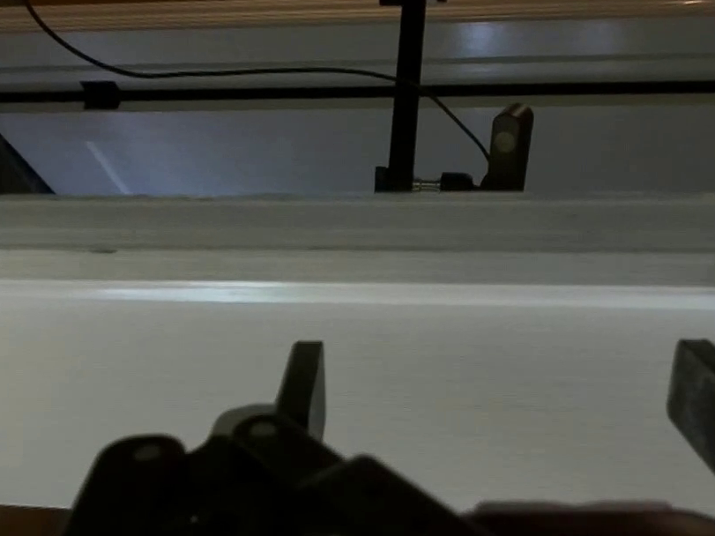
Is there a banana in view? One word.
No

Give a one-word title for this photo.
Gripper

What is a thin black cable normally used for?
It is normally used to carry power or signals.

Distance from the black bar at pixel [403, 137] to pixel [667, 162] (m)? Roughly is fine. Return JSON.
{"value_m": 1.2}

So how far away from us is the black bar at pixel [403, 137] in this picture (m)? Roughly is fine. Return JSON.
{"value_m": 0.7}

Checking: how far is pixel [442, 40] from pixel [79, 110] (m)? Roughly is fine. Return JSON.
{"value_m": 0.9}

